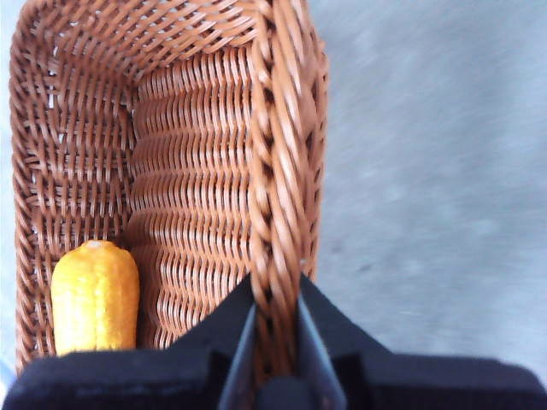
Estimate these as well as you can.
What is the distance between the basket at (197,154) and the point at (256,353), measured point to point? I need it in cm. 13.6 cm
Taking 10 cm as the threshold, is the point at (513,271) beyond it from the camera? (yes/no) Yes
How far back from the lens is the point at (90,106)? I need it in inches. 9.7 in
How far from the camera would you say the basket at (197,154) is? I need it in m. 0.218 m
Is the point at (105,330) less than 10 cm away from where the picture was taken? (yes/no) No
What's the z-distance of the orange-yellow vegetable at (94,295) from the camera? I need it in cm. 20.8 cm
